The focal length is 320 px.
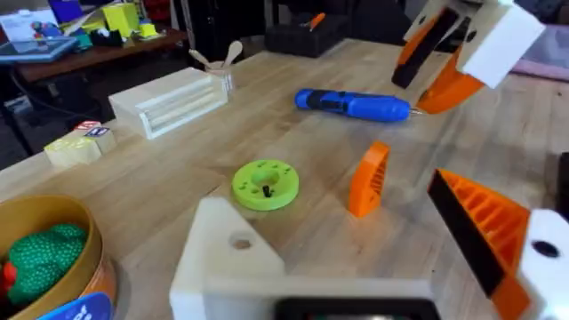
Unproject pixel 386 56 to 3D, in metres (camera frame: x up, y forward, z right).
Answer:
(0.282, 0.855, 0.276)

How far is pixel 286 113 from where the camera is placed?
2.030 ft

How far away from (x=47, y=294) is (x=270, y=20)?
253.5 centimetres

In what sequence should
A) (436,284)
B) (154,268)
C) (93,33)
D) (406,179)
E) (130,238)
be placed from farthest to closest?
(93,33) > (406,179) > (130,238) > (154,268) > (436,284)

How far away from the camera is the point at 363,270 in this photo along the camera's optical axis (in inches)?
13.23

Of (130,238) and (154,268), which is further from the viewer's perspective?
(130,238)

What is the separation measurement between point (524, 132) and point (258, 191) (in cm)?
45.3

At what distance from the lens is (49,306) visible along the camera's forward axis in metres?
0.22

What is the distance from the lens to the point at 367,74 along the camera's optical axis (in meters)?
0.76

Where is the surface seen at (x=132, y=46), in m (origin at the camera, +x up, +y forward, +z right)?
(0.502, 1.395, -0.642)

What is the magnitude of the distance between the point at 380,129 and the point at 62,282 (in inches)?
19.17

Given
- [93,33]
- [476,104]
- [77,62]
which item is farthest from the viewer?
[93,33]

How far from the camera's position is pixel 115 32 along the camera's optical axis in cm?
137.2

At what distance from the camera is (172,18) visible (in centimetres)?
326.5

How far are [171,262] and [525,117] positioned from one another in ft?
2.04

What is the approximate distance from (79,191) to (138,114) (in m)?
0.15

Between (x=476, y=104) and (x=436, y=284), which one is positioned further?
(x=476, y=104)

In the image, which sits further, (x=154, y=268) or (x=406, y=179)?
(x=406, y=179)

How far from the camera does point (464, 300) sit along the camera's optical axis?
306 millimetres

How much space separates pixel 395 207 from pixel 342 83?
1.300 feet

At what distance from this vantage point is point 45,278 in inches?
9.23

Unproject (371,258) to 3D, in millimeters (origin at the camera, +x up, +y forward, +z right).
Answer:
(-102, 348, 96)

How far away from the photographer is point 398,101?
54.6 cm
